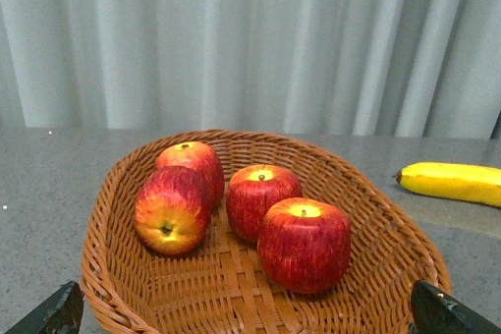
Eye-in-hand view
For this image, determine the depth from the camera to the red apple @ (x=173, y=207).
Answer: 311 millimetres
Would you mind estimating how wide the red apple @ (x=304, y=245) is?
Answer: 66 millimetres
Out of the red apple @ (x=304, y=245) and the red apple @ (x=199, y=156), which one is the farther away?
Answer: the red apple @ (x=199, y=156)
